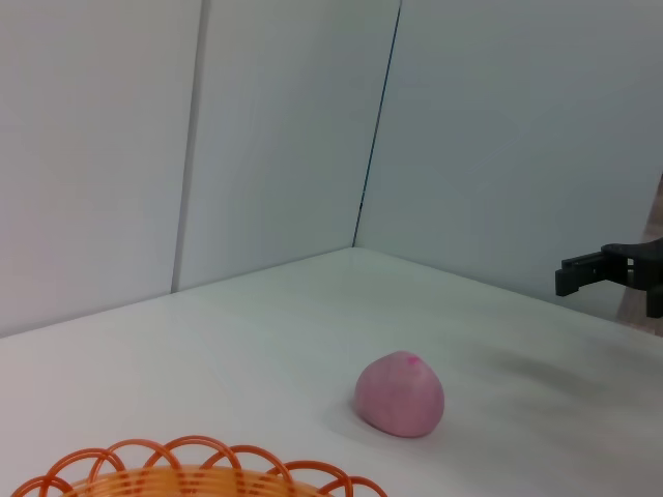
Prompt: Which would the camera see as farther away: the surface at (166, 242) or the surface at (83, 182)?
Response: The surface at (166, 242).

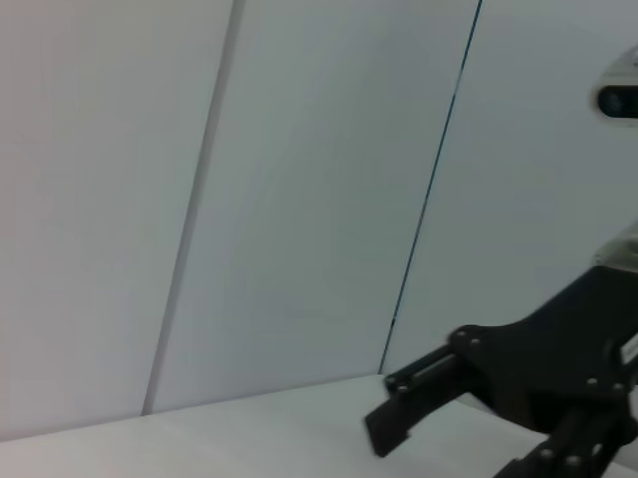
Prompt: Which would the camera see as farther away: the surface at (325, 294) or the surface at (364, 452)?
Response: The surface at (325, 294).

